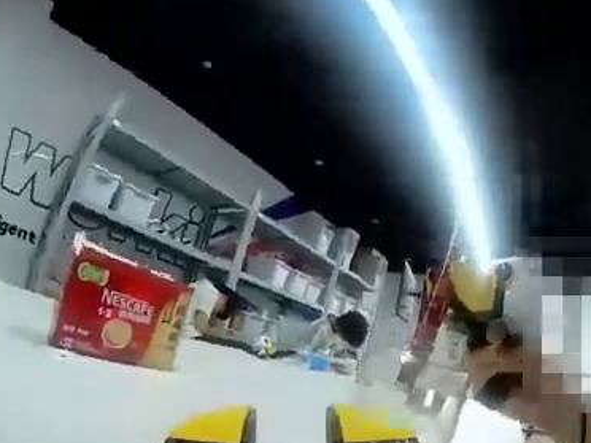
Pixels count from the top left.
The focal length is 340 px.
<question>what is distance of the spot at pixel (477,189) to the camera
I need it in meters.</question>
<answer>Depth: 3.08 meters.</answer>
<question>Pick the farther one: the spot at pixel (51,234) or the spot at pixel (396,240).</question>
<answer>Looks like the spot at pixel (396,240).</answer>
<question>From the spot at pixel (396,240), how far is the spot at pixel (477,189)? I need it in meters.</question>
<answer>The distance is about 1.99 meters.</answer>
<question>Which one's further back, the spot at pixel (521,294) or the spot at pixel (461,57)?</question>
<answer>The spot at pixel (461,57) lies farther out.</answer>
